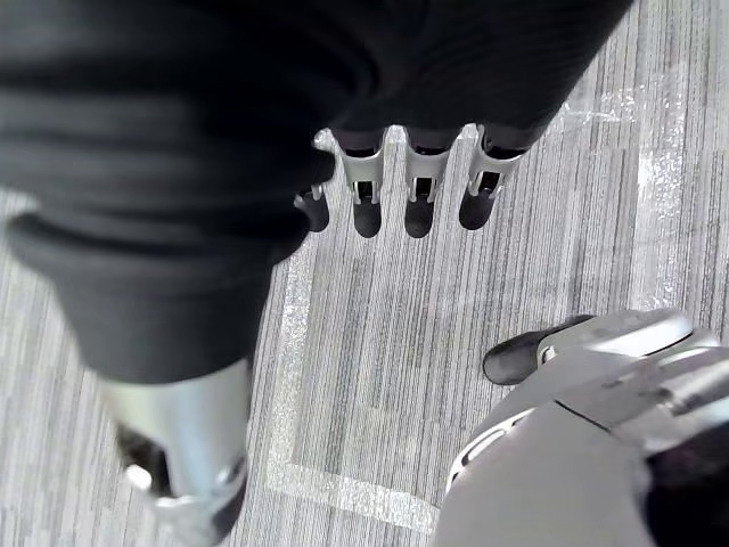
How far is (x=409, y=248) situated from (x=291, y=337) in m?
0.271

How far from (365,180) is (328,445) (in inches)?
22.01

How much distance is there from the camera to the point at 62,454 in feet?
2.396

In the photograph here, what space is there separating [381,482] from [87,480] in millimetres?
618

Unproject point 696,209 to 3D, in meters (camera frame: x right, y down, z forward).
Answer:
(0.501, -0.115, 0.500)

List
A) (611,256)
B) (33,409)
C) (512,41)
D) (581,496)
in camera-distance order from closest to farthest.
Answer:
(512,41) < (581,496) < (611,256) < (33,409)

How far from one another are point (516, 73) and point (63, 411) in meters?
0.994

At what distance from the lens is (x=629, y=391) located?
11.1 cm

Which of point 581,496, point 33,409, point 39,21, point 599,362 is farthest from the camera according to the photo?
point 33,409

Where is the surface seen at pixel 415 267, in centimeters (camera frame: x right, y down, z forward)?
(10.2, -3.4, 59.0)

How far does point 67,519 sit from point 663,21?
56.48 inches

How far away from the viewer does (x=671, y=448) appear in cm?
8.9

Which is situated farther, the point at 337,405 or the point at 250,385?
the point at 337,405

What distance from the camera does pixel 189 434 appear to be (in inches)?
2.81

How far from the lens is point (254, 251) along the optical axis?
60mm

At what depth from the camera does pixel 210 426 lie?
73 millimetres

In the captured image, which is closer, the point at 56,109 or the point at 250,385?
the point at 56,109

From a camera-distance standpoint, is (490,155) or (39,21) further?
(490,155)

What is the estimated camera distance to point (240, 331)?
0.229ft

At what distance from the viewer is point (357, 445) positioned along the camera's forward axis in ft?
1.942

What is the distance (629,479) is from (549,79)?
100mm

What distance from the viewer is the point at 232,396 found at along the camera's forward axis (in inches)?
2.97

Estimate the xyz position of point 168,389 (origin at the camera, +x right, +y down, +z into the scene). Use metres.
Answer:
(-0.036, 0.020, 0.067)
